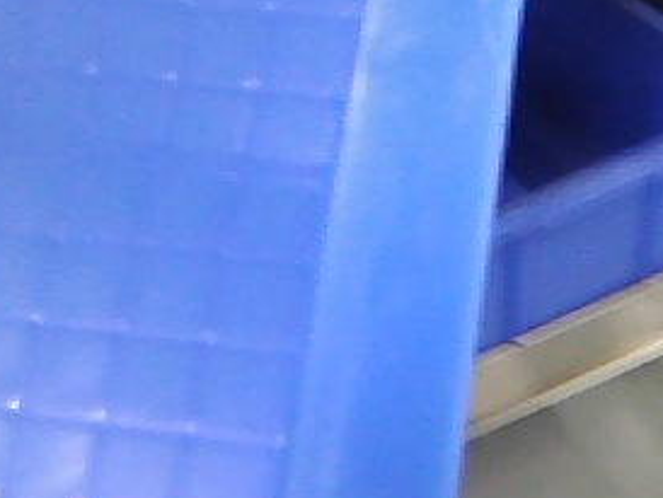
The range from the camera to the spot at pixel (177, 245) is 11.2 inches.
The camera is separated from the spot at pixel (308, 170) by 11.7 inches.
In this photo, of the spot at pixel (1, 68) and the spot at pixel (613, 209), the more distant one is the spot at pixel (613, 209).
